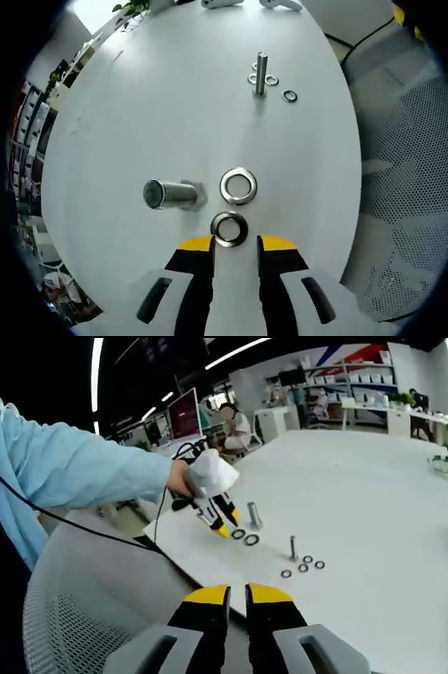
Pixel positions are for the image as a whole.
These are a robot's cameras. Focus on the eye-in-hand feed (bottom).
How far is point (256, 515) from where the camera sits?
39.9cm

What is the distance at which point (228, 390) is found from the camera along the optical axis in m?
4.626

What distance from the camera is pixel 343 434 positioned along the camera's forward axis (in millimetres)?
828

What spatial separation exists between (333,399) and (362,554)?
221.34 inches

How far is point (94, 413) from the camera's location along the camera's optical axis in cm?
335.6

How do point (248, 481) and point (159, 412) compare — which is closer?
point (248, 481)

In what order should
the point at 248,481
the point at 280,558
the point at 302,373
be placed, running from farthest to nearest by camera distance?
the point at 302,373 → the point at 248,481 → the point at 280,558

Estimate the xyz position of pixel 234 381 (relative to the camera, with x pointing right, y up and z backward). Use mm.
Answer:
(293, 3783, -4423)

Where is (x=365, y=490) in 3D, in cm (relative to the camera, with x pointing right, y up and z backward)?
(40.0, 4.6, -38.4)

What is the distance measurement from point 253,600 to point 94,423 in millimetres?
5842

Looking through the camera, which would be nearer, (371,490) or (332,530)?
(332,530)

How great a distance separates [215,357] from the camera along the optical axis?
3.860 meters

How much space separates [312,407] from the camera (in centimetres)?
362.0

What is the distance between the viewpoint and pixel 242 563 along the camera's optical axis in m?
0.344

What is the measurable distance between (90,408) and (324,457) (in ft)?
16.792

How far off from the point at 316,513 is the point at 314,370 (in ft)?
19.252

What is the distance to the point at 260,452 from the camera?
91.9 cm
